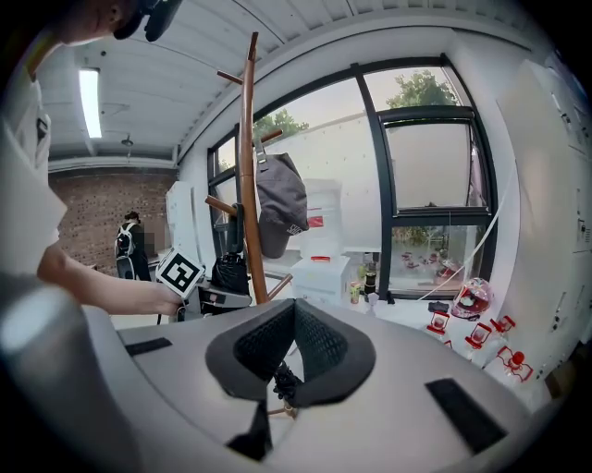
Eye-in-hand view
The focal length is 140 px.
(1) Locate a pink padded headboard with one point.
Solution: not in this picture
